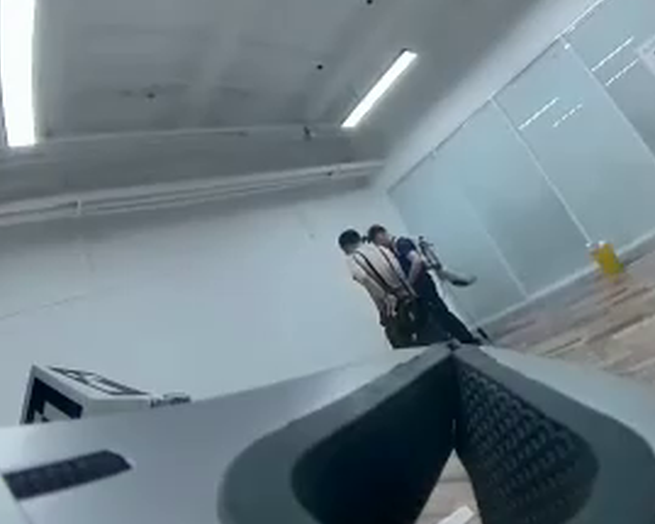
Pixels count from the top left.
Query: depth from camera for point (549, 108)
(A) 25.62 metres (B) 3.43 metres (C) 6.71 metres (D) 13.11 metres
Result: B
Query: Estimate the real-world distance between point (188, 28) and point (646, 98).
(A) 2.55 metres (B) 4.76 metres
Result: B
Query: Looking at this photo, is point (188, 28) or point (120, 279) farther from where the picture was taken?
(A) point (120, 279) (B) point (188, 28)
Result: A
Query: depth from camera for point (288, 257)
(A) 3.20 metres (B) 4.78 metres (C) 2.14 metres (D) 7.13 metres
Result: B
